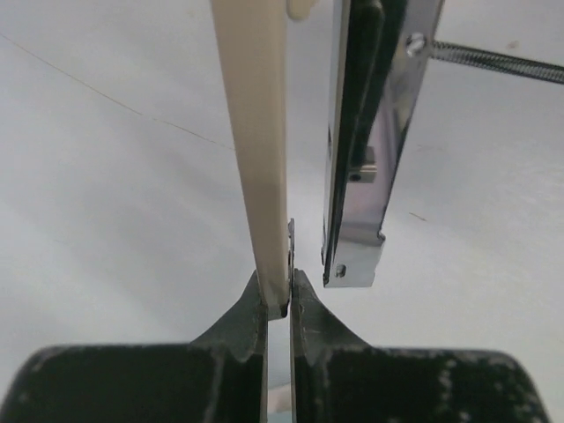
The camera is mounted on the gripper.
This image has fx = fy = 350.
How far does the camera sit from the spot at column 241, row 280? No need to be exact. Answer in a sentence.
It's roughly 22 cm from the lens.
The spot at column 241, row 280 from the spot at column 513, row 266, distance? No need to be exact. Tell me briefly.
approx 16 cm
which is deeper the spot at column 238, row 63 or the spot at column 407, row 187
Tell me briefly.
the spot at column 407, row 187
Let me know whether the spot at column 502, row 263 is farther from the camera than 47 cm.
No
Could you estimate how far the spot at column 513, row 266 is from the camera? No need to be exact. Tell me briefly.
Roughly 19 cm.
